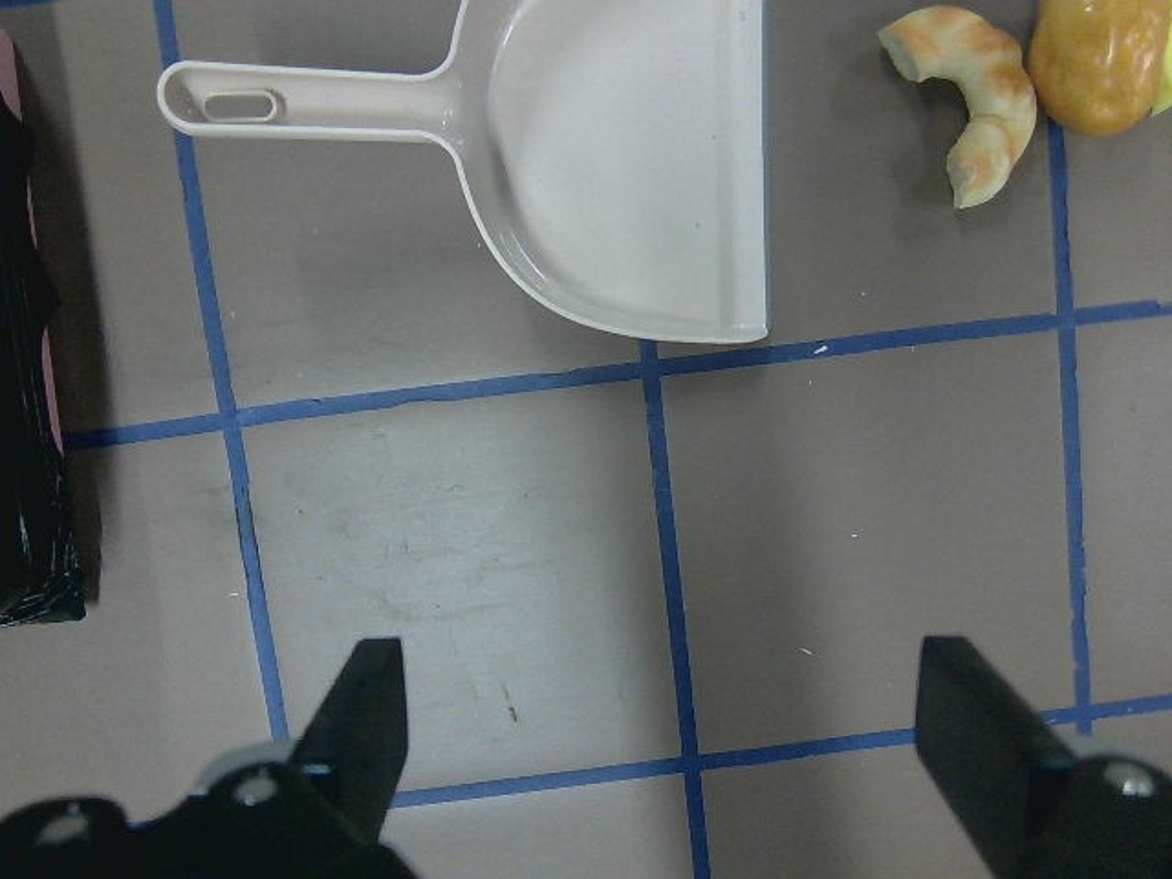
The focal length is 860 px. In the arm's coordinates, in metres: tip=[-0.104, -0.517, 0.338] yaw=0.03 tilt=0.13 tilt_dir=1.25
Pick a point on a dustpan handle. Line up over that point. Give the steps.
Dustpan handle: at (209, 99)
Spot straight below the gripper: (609, 454)
Gap right in the picture ~ -0.178 m
Gap up in the picture ~ 0.171 m
Picture right, in the arm's axes = (cos(yaw), sin(yaw)) = (cos(0.03), sin(0.03)) = (1.000, 0.030)
Picture up, in the arm's axes = (-sin(yaw), cos(yaw)) = (-0.030, 1.000)
Move = gap right * picture right + gap up * picture up = -0.178 * (1.000, 0.030) + 0.171 * (-0.030, 1.000) = (-0.183, 0.166) m
Target = tip + move = (-0.104, -0.517) + (-0.183, 0.166) = (-0.287, -0.351) m
Distance to move = sqrt((-0.183)**2 + 0.166**2) = 0.247 m
Lined up to begin with (within 0.02 m)? 0.247 >= 0.02, so no
